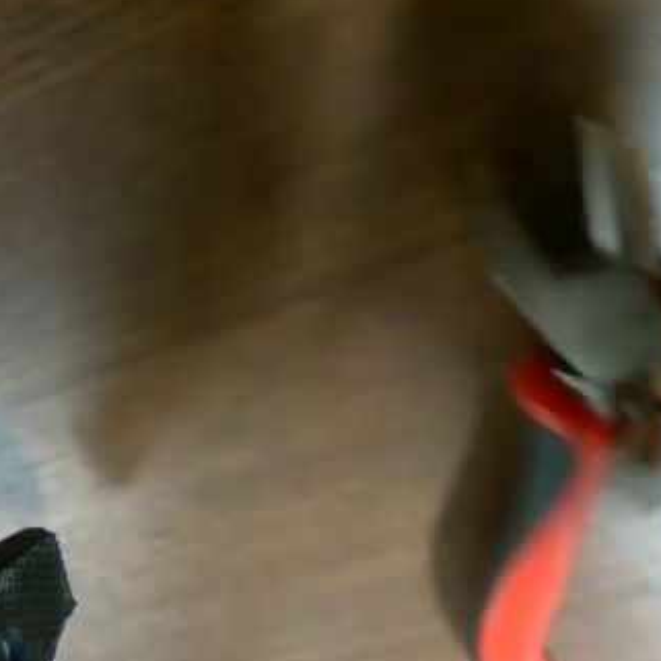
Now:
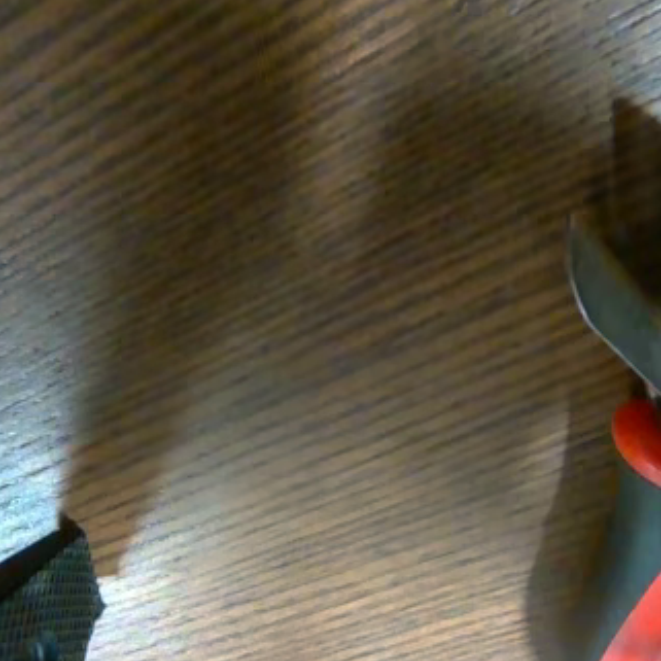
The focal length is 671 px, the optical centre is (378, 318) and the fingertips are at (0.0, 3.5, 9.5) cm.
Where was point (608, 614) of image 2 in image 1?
[499, 550]
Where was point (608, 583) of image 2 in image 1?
[503, 526]
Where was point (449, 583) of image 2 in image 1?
[365, 525]
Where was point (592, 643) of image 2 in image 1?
[485, 578]
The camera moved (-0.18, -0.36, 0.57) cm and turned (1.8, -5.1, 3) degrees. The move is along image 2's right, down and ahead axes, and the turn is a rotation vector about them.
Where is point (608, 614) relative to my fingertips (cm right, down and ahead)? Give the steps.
In image 1: (499, 550)
Lens distortion: small
Without the rotation = (499, 550) rotated by (-1.8, 5.1, -3) degrees = (577, 571)
Disparity in y = 571 - 614 = -43 px
Pixels from centre = 571 - 318 = 253 px
Depth = (focal length * move down - pixels from centre * move ahead) / disparity = (671 * (-0.36) - 253 * 0.57) / (-43) = (-241.56 - 144.21) / (-43) = -385.77 / (-43) = 9.0 cm
Right of the camera = (x - centre x) * depth / focal length = (608 - 378) * 9.0 / 671 = 3.1 cm
Down from the camera = (y - centre y) * depth / focal length = (614 - 318) * 9.0 / 671 = 4.0 cm
From the fingertips = (right, down, depth) - fingertips = (3.1, 4.0, 9.0) - (0.0, 3.5, 9.5) = (3.1, 0.5, -0.5) cm
Between the fingers? maybe
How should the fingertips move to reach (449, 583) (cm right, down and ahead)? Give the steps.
In image 1: (365, 525)
Lens distortion: small
Without the rotation = (365, 525) rotated by (-1.8, 5.1, -3) degrees = (437, 548)
Disparity in y = 548 - 583 = -35 px
Pixels from centre = 548 - 318 = 230 px
Depth = (focal length * move down - pixels from centre * move ahead) / disparity = (671 * (-0.36) - 230 * 0.57) / (-35) = (-241.56 - 131.1) / (-35) = -372.66 / (-35) = 10.6 cm
Right of the camera = (x - centre x) * depth / focal length = (449 - 378) * 10.6 / 671 = 1.1 cm
Down from the camera = (y - centre y) * depth / focal length = (583 - 318) * 10.6 / 671 = 4.2 cm
From the fingertips = (right, down, depth) - fingertips = (1.1, 4.2, 10.6) - (0.0, 3.5, 9.5) = (1.1, 0.7, 1.1) cm
Between the fingers? maybe
